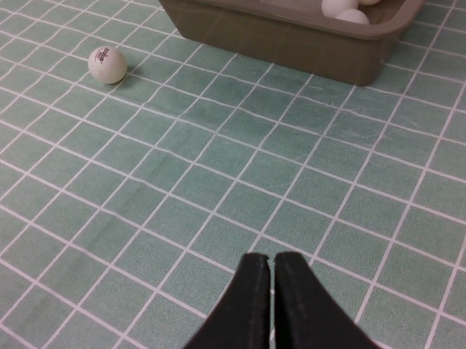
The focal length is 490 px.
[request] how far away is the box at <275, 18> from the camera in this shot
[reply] 45.7 centimeters.
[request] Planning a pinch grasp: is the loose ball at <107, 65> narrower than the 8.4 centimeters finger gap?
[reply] Yes.
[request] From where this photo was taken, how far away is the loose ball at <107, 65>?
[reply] 54.7 centimeters.
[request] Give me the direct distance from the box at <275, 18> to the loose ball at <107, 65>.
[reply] 20.4 centimeters.
